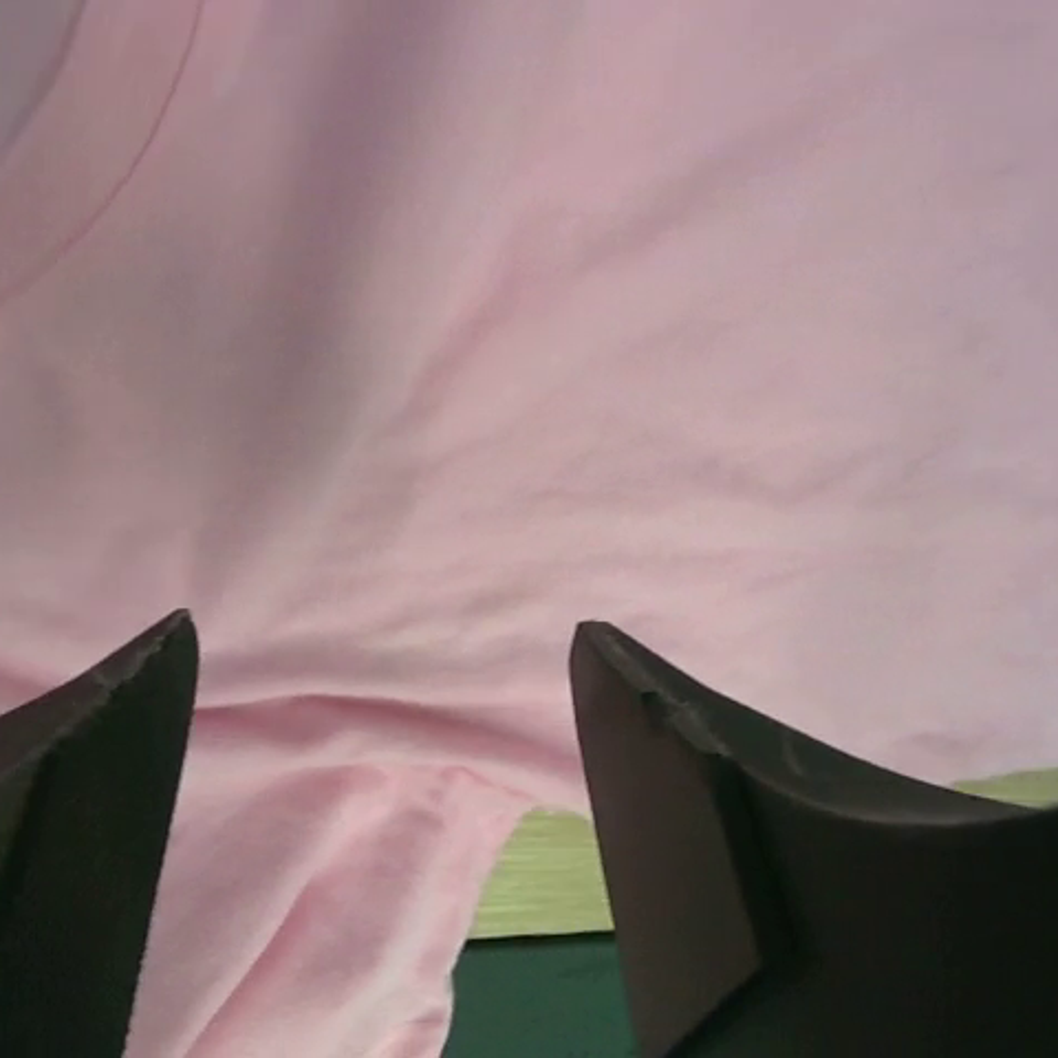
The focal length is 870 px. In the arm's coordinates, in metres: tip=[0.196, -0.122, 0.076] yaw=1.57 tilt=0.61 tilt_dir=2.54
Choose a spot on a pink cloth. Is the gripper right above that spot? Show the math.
Pink cloth: pixel (400, 340)
Going straight down, the gripper lands at: (293, 515)
Error right in the picture: about 0.027 m
Error up in the picture: about 0.039 m
Picture right, in the arm's axes = (cos(yaw), sin(yaw)) = (cos(1.57), sin(1.57)) = (0.001, 1.000)
Picture up, in the arm's axes = (-sin(yaw), cos(yaw)) = (-1.000, 0.001)
Move = error right * picture right + error up * picture up = 0.027 * (0.001, 1.000) + 0.039 * (-1.000, 0.001) = (-0.039, 0.027) m
Target = tip + move = (0.196, -0.122) + (-0.039, 0.027) = (0.157, -0.095) m
Length of the move = sqrt((-0.039)^2 + 0.027^2) = 0.047 m
Lined up (within 0.02 m)? 0.047 >= 0.02, so no
